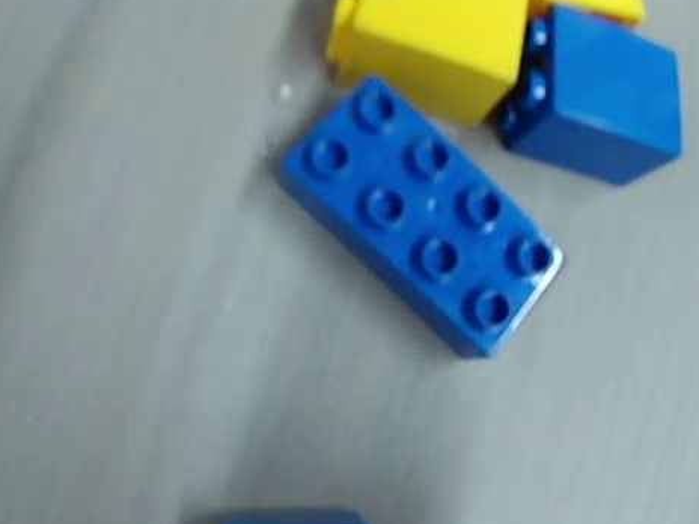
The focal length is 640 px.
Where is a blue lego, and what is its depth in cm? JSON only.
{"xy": [375, 172], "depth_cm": 13.5}
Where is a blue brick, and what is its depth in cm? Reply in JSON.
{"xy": [592, 106], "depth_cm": 12.5}
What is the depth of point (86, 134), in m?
0.15
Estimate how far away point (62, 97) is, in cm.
15.2
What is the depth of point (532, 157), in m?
0.15
